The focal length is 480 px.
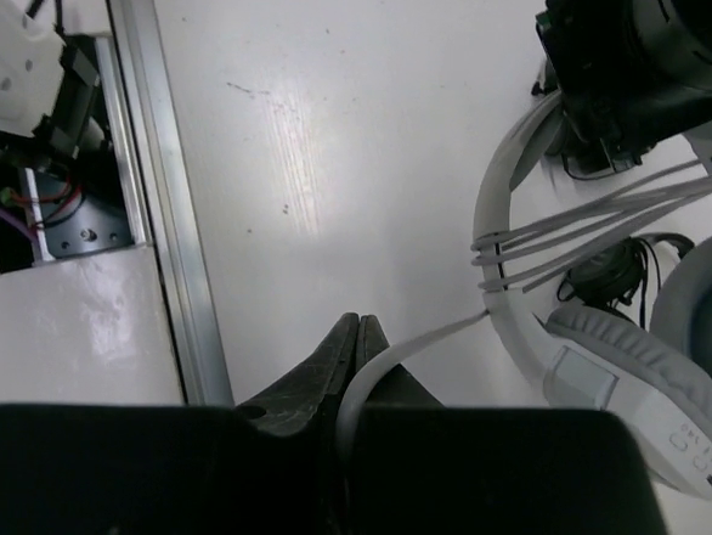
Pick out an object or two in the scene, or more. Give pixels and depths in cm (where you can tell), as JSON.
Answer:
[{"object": "white table", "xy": [343, 131], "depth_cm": 48.1}, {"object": "headphones", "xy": [610, 375], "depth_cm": 21.6}, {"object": "aluminium rail", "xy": [160, 217], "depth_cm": 45.0}, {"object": "cable", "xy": [424, 339]}]

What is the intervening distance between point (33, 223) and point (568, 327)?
1.449ft

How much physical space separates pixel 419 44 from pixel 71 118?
339 mm

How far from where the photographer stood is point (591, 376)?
22.2 cm

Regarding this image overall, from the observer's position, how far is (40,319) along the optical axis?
425 mm

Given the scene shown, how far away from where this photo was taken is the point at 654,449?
0.664 feet

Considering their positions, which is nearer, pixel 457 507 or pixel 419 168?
pixel 457 507

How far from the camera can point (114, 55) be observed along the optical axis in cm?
45.5

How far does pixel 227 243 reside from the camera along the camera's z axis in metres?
0.457

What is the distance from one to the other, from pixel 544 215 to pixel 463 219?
0.311ft

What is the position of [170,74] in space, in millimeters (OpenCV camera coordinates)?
(-178, -185, 460)

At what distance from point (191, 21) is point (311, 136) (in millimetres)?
161

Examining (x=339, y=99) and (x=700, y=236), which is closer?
(x=339, y=99)

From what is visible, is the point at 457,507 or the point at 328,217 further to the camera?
the point at 328,217

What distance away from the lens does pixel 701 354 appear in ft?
0.820

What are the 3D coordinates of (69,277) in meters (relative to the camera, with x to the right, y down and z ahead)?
(-0.253, 0.009, 0.430)

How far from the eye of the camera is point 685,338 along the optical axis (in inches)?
10.11

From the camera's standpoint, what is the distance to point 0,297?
1.387 ft
